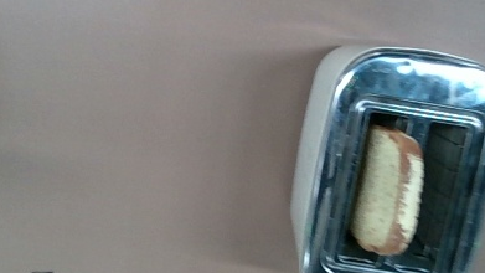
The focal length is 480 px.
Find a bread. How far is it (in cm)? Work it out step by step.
Location: (392, 178)
Edges: (378, 254), (401, 132)
Size in the image = √((401 - 378)² + (254 - 132)²) = 124 px
True size ≈ 10.4 cm
Distance = focal length × true size / size in the image = 480 × 10.4 / 124 = 40.3 cm
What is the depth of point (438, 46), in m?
0.58
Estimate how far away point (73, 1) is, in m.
0.59
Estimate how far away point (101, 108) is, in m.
0.61
